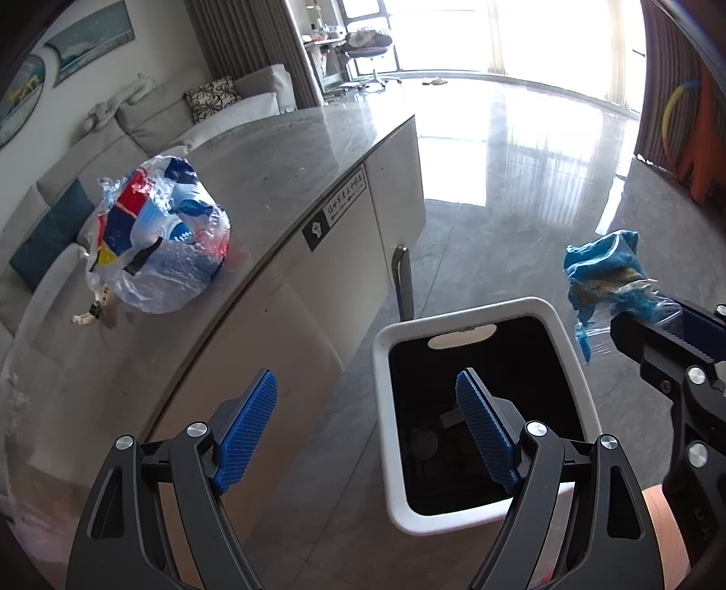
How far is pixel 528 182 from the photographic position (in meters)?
0.859

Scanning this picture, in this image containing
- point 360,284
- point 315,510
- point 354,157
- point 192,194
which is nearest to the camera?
point 192,194

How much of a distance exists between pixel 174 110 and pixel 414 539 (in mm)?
2474

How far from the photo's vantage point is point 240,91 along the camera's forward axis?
4.774 feet

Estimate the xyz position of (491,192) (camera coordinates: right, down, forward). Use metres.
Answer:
(0.448, -0.392, 0.854)

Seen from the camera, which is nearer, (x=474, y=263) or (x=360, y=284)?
(x=360, y=284)

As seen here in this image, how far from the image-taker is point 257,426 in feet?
0.295

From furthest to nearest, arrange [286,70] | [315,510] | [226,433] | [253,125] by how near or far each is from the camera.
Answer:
[286,70] → [253,125] → [315,510] → [226,433]

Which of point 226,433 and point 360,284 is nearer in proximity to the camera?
point 226,433

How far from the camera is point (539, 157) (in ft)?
3.207

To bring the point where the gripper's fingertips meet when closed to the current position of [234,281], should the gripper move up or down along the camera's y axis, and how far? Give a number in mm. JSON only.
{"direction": "up", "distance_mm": 51}

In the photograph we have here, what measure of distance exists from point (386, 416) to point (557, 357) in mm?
180

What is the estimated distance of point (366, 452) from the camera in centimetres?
46.9

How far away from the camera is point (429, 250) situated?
2.433 ft

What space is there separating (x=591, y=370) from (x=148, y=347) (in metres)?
0.713

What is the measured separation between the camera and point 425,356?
1.064 ft

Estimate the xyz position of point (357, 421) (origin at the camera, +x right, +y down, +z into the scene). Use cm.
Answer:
(-1.3, 22.8, 50.9)

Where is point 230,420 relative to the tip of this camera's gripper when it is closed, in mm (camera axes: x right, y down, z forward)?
(-43, 3, -53)

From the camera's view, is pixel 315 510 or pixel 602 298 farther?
pixel 315 510

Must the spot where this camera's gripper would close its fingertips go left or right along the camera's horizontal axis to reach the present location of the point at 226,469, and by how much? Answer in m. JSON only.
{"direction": "left", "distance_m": 0.039}

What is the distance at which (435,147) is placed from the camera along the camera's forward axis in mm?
1161

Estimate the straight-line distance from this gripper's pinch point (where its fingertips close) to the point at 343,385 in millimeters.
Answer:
453

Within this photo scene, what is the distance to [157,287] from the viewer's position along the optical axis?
0.159m

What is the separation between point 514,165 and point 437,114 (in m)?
0.890

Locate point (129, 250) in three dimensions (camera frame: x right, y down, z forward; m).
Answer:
(-0.164, -0.038, 0.141)

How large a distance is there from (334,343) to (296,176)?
0.202 m

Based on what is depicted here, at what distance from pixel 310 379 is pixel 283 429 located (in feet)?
0.225
